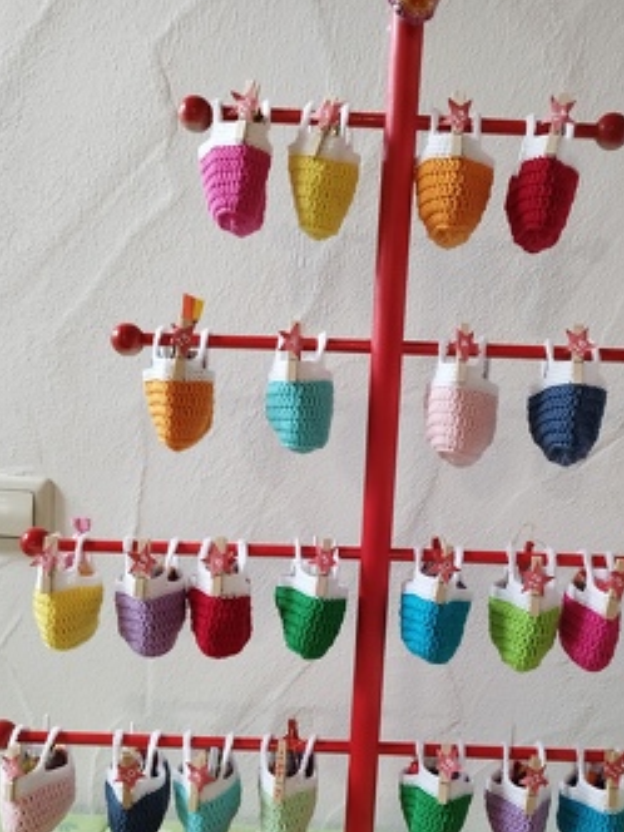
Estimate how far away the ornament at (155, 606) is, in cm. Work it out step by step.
Edges: (147, 542), (147, 658)
Physical size ≈ 9.6 cm
Size in pixels = 658 - 542 = 116 px
Focal length ≈ 840 px
Distance from the camera = focal length * physical size / size in pixels = 840 * 9.6 / 116 = 69.5 cm
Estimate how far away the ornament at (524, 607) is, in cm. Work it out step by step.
Edges: (530, 541), (519, 673)
Physical size ≈ 11.1 cm
Size in pixels = sqrt((530 - 519)^2 + (673 - 541)^2) = 132 px
Distance from the camera = focal length * physical size / size in pixels = 840 * 11.1 / 132 = 70.6 cm
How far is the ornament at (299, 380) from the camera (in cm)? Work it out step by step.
Edges: (297, 322), (291, 452)
Physical size ≈ 10.0 cm
Size in pixels = sqrt((297 - 291)^2 + (452 - 322)^2) = 130 px
Distance from the camera = focal length * physical size / size in pixels = 840 * 10.0 / 130 = 64.6 cm
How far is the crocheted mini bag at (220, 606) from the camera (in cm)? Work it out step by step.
Edges: (214, 540), (222, 659)
Physical size ≈ 9.6 cm
Size in pixels = sqrt((222 - 214)^2 + (659 - 540)^2) = 119 px
Distance from the camera = focal length * physical size / size in pixels = 840 * 9.6 / 119 = 67.8 cm
